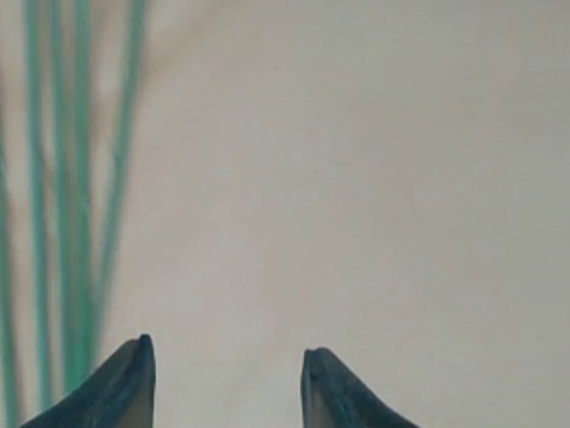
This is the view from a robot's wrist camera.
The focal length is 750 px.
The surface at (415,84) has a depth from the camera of 28.9 cm.
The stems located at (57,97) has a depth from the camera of 33.2 cm.
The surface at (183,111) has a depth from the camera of 31.6 cm.
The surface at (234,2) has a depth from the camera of 30.7 cm.
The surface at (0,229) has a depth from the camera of 34.5 cm.
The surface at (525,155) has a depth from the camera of 27.9 cm.
